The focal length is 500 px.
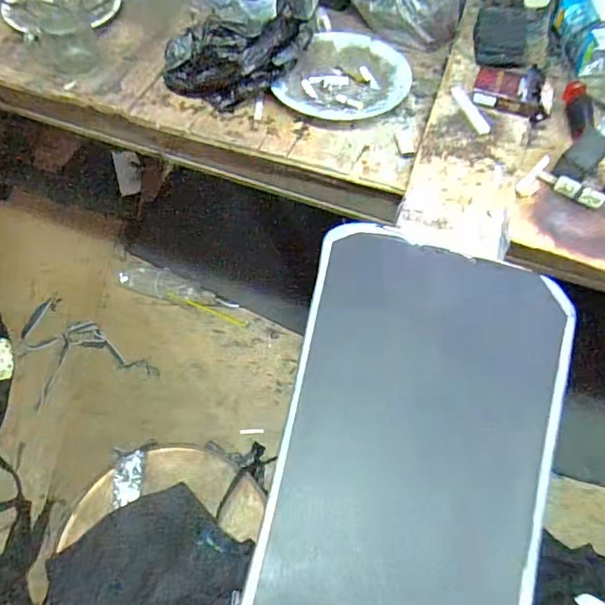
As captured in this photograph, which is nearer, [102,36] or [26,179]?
[102,36]

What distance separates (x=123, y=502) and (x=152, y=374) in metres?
0.551

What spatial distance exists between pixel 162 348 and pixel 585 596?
108.1 centimetres

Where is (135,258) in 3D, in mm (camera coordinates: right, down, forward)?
(-499, -130, 1493)

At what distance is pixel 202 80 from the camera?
2.204 ft

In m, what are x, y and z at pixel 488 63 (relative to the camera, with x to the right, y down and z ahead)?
(0.258, -0.330, 0.694)

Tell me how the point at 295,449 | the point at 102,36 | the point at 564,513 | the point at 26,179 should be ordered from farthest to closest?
the point at 26,179, the point at 564,513, the point at 102,36, the point at 295,449

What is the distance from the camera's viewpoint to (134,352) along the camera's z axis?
136.7 cm

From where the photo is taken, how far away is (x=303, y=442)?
425 mm

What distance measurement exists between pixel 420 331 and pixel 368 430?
0.108 m

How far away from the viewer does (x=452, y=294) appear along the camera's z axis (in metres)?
0.492

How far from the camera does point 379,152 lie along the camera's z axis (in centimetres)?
64.7

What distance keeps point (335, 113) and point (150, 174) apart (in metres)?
1.040

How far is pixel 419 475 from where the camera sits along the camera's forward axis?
0.415m

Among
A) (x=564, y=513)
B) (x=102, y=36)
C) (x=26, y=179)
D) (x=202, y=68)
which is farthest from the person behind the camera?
(x=26, y=179)

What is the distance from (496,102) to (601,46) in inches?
7.64

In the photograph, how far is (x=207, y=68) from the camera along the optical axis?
0.667 metres

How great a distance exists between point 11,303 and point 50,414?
0.348 m

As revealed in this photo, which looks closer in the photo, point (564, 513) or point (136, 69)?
point (136, 69)

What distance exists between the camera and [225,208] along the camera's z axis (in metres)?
1.492

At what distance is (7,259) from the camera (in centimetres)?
147.0

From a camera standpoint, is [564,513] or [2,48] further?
[564,513]

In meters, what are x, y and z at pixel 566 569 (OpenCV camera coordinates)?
(0.515, 0.522, 0.978)
